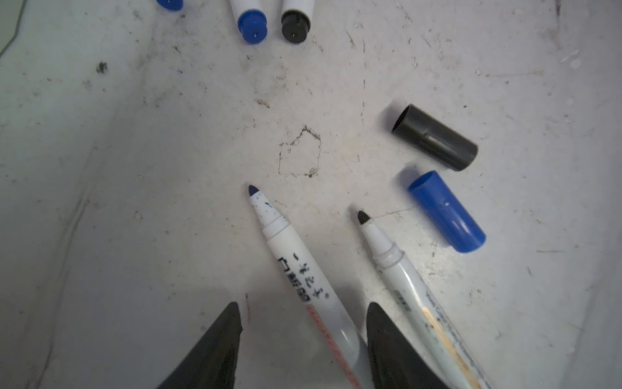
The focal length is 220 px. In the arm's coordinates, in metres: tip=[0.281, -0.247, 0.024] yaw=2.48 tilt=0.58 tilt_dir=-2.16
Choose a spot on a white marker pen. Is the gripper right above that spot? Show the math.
White marker pen: pixel (299, 266)
Spot straight below the gripper: (304, 310)
Error right in the picture ≈ -0.002 m
Error up in the picture ≈ 0.020 m
Picture right, in the arm's axes = (cos(yaw), sin(yaw)) = (cos(2.48), sin(2.48)) = (-0.789, 0.614)
Picture up, in the arm's axes = (-sin(yaw), cos(yaw)) = (-0.614, -0.789)
Move = error right · picture right + error up · picture up = -0.002 · (-0.789, 0.614) + 0.020 · (-0.614, -0.789) = (-0.011, -0.017) m
Target = tip + move = (0.281, -0.247) + (-0.011, -0.017) = (0.270, -0.264) m
Length of the move = √((-0.011)² + (-0.017)²) = 0.02025 m
Lined up (within 0.02 m)? 0.02025 ≥ 0.02, so no
